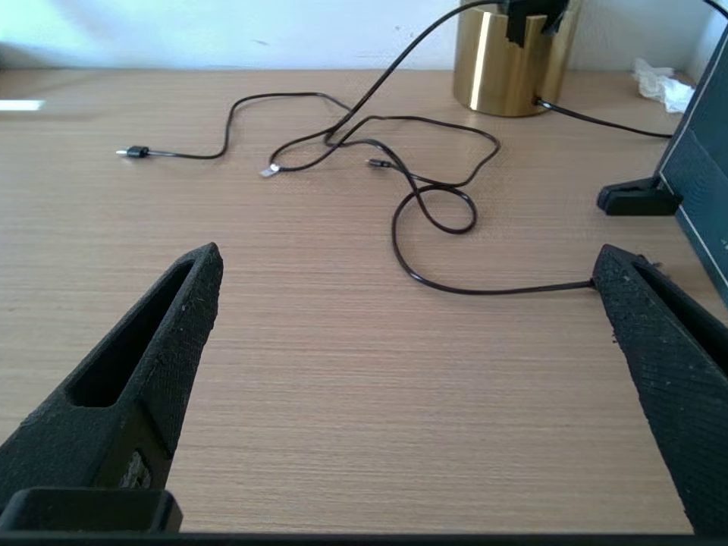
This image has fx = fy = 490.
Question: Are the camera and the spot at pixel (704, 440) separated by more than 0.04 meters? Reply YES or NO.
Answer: YES.

